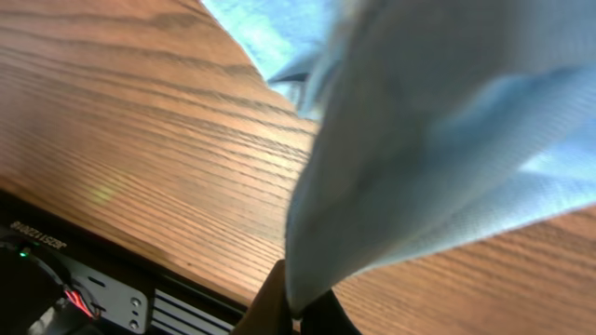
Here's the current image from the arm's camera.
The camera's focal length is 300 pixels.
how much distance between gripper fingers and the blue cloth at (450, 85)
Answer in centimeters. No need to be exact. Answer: around 10cm
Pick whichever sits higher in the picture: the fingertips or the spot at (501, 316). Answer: the fingertips
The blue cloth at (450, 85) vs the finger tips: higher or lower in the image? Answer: higher
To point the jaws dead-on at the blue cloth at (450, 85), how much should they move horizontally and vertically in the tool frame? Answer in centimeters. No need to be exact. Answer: right: 7cm / up: 5cm
